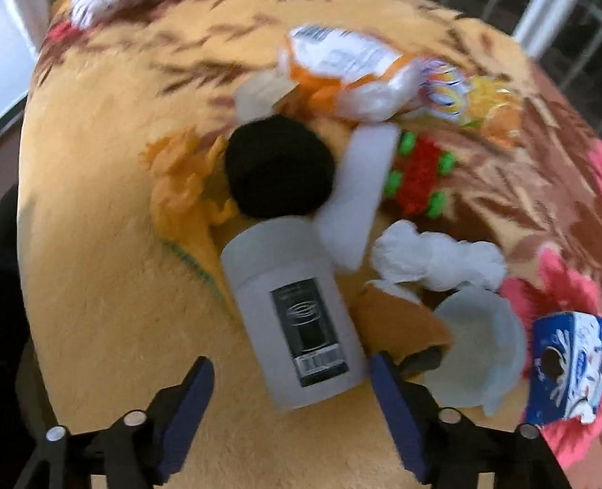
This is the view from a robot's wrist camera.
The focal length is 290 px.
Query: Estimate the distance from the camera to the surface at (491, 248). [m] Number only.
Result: 0.155
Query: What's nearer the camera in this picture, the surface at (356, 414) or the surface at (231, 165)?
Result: surface at (356, 414)
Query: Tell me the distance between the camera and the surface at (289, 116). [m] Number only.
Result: 0.203
